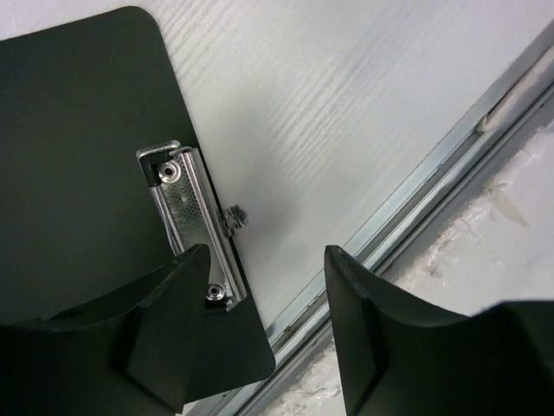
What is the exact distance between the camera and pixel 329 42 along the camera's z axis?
0.535 ft

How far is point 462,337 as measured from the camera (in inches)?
1.69

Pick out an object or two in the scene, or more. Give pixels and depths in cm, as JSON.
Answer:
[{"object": "clipboard", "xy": [86, 172], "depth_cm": 16.5}, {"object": "silver rail", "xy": [416, 191], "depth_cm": 19.7}, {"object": "metal clip", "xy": [192, 220], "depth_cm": 18.1}]

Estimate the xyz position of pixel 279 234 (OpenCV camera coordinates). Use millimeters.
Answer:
(0, 13, 193)

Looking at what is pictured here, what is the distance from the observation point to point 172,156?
0.541 feet

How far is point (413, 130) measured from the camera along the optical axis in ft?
0.609

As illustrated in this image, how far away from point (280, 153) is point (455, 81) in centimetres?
10.2

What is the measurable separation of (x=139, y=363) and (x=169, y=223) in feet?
0.364

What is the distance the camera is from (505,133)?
7.64 inches

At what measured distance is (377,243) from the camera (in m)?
0.205

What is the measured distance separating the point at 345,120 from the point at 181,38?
89 millimetres

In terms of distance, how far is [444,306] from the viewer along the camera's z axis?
220 millimetres

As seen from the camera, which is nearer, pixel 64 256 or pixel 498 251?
pixel 64 256

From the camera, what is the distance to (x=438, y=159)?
0.632 feet

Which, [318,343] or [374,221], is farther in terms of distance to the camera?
[318,343]

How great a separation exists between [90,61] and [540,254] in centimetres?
27.9

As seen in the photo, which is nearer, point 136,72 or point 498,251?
point 136,72

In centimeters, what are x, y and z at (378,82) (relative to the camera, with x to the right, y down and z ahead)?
(5.1, -6.7, 17.3)
